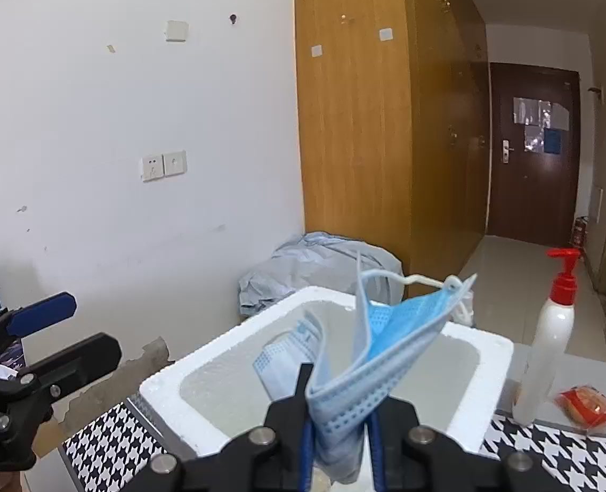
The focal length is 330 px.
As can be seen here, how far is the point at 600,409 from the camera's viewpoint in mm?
213

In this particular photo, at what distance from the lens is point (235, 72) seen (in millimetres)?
1217

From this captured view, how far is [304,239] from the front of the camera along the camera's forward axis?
1.65 m

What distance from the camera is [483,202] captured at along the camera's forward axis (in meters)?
3.00

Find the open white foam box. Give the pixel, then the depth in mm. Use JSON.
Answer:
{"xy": [478, 353], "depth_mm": 171}

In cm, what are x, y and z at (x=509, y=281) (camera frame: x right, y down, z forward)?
(160.3, 24.2, 217.9)

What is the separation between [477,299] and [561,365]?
184.6cm

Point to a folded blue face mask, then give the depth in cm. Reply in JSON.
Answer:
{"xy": [377, 353], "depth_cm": 9.0}

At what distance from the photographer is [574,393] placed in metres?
0.26

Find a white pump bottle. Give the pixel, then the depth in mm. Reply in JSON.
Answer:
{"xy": [548, 342], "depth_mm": 231}

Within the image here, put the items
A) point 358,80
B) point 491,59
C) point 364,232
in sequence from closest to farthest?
point 358,80
point 364,232
point 491,59

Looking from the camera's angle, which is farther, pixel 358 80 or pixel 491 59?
pixel 491 59

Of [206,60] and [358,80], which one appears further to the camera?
[358,80]

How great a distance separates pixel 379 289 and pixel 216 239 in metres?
0.69

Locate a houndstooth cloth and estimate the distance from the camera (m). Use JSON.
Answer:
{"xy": [580, 465], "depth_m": 0.180}

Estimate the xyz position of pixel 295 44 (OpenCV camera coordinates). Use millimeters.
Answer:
(-69, -1027, 1436)

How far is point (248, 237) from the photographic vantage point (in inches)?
56.43

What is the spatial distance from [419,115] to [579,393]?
127.7 centimetres

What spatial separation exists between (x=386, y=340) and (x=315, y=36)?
164.5cm

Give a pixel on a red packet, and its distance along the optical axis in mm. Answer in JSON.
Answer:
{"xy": [590, 406], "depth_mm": 225}

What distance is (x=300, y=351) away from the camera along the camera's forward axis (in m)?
0.15

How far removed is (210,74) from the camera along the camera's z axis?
1.13 meters
